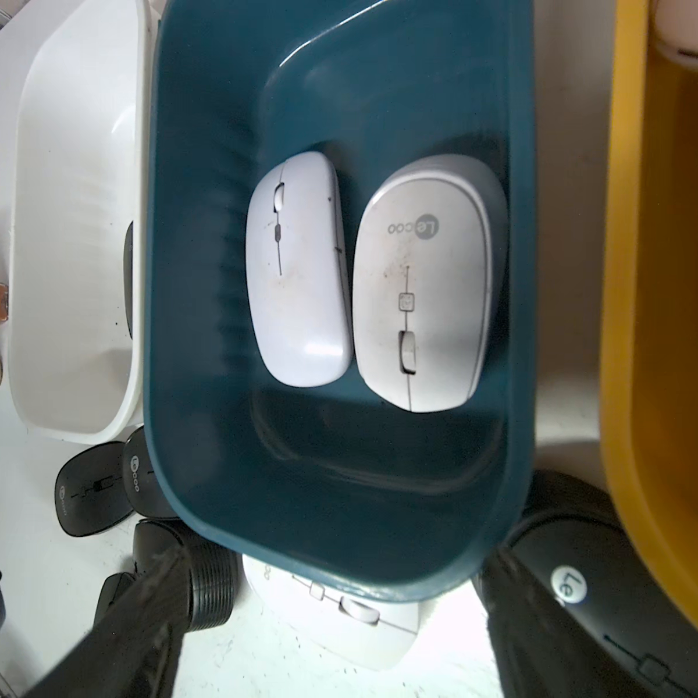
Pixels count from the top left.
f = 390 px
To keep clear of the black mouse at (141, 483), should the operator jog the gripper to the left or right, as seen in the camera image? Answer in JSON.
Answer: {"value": "right"}
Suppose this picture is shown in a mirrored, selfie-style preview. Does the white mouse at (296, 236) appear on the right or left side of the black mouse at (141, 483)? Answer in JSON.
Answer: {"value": "left"}
